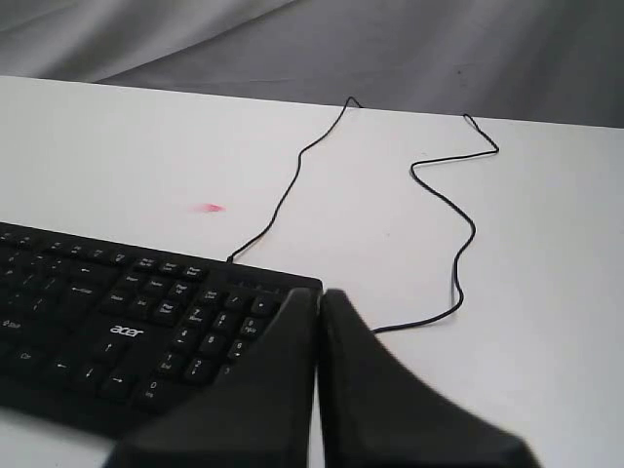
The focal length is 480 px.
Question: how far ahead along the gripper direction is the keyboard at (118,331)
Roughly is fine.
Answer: approx. 17 cm

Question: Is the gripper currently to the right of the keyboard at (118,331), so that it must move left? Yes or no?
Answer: yes

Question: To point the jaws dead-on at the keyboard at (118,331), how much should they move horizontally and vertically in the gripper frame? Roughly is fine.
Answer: left 13 cm, then down 11 cm

